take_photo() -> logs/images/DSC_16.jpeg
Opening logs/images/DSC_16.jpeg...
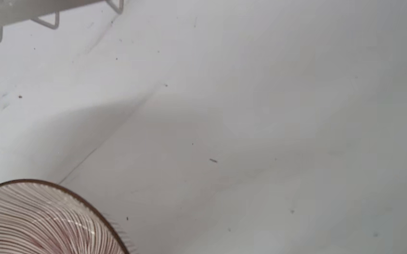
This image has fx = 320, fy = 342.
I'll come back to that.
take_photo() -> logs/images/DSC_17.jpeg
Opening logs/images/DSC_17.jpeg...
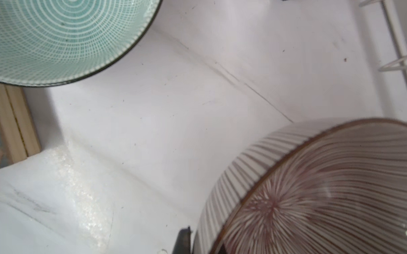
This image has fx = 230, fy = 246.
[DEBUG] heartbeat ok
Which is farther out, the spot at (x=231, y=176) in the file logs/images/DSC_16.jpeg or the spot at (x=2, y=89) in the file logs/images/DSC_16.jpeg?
the spot at (x=2, y=89) in the file logs/images/DSC_16.jpeg
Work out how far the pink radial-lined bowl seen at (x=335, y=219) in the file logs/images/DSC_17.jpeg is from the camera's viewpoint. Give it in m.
~0.130 meters
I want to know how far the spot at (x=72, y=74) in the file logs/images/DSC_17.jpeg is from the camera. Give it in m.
~0.097 meters
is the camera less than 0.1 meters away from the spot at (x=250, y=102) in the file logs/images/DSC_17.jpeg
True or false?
false
